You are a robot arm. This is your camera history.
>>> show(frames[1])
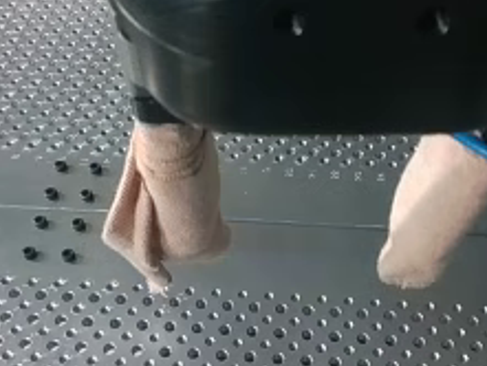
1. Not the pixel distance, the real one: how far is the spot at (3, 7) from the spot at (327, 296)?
48.3cm
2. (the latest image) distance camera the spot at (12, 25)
71.8cm
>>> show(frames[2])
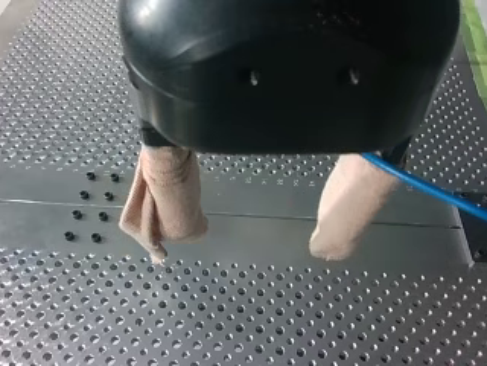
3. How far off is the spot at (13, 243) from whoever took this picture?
51.2cm
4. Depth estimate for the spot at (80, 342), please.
44.1cm
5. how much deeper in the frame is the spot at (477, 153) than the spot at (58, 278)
13.3cm
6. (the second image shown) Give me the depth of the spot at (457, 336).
45.4cm
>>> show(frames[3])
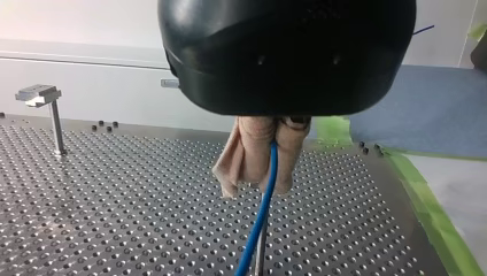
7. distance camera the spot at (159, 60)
117.6cm
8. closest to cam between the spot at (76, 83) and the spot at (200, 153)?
The spot at (200, 153)
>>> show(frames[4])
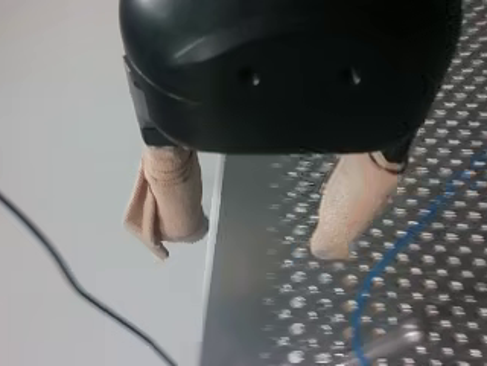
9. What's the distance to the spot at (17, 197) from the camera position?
40.8cm
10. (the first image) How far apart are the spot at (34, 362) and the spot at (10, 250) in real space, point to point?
10.2cm
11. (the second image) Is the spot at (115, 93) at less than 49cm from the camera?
No
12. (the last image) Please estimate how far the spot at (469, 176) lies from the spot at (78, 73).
37.9cm
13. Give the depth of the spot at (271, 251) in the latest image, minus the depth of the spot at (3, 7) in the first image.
-36.0cm
